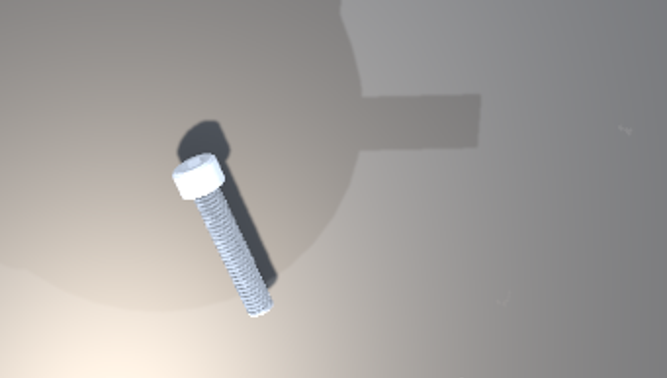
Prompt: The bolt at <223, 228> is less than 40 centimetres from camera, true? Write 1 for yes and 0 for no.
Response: 1

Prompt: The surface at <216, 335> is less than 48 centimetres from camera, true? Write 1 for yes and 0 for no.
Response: 1

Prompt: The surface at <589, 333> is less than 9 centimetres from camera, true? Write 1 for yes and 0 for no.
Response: 0

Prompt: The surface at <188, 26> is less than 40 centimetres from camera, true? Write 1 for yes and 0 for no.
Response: 1

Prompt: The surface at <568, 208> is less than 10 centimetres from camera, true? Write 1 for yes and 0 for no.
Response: 0

